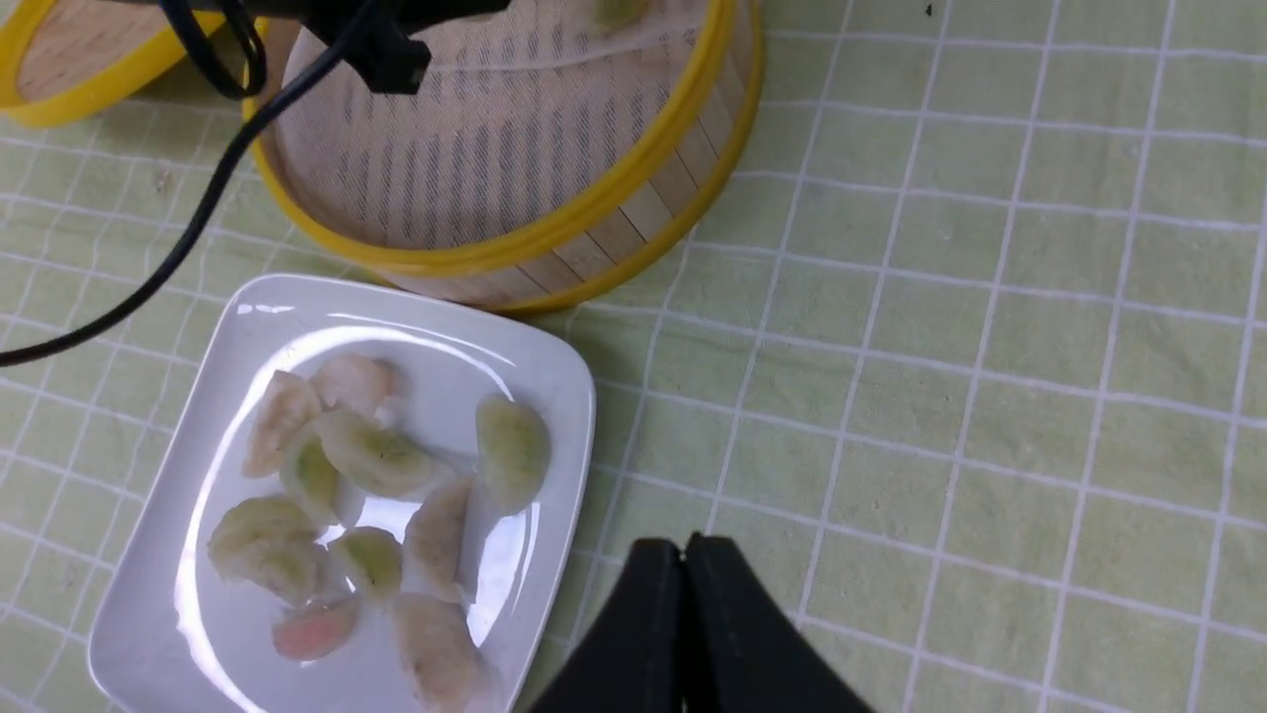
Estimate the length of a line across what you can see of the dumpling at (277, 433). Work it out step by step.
True size ≈ 5.6 cm
Opposite edges: (256, 478), (303, 379)
Apparent size = √((303 - 256)² + (478 - 379)²) = 110 px
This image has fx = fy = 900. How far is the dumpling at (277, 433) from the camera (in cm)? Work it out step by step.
Distance from the camera = focal length · true size / apparent size = 900 · 5.6 / 110 = 45.8 cm
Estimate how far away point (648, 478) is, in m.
0.41
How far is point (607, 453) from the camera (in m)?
0.42
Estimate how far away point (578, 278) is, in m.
0.43
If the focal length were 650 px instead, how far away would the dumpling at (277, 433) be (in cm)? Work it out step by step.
Distance from the camera = focal length · true size / apparent size = 650 · 5.6 / 110 = 33.1 cm
